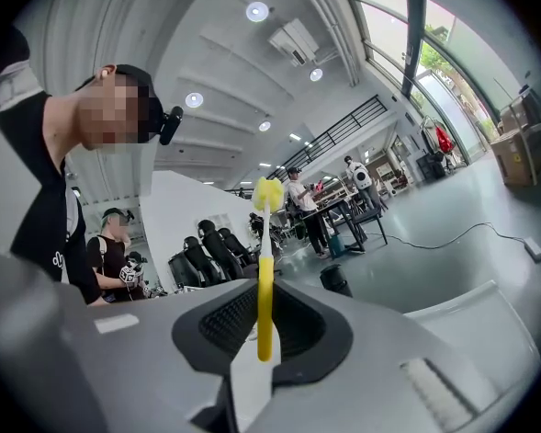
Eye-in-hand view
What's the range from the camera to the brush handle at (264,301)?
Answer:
0.10 m
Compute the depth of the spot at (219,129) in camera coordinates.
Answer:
5.57 m
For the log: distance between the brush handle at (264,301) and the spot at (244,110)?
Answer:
7.05 m
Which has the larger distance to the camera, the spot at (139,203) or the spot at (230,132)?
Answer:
the spot at (230,132)
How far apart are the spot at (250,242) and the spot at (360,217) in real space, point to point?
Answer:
3.41 m
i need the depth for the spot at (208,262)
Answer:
1.65 m
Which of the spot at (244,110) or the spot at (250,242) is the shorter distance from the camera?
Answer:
the spot at (250,242)
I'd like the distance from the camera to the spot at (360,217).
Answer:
1.64 m
